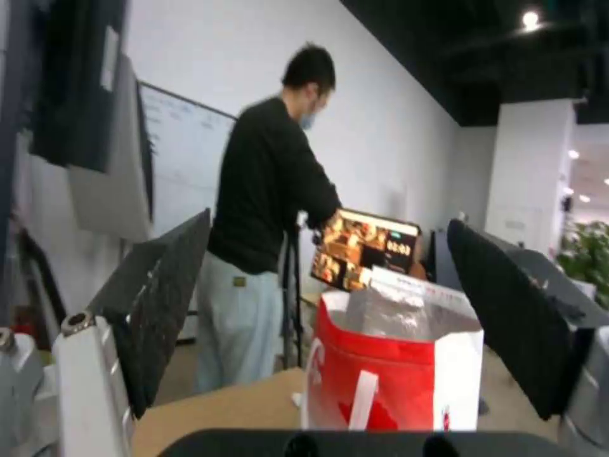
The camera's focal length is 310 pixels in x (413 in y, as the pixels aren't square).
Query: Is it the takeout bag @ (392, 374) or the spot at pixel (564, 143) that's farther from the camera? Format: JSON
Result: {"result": "spot at pixel (564, 143)"}
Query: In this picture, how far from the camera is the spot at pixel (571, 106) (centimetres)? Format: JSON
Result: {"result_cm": 467.6}
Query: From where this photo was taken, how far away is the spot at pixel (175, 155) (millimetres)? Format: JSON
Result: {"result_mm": 2727}
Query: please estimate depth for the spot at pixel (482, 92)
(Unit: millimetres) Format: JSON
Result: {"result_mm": 5736}
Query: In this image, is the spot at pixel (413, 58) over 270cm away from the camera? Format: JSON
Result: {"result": true}
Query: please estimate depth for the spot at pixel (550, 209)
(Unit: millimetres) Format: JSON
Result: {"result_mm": 4755}
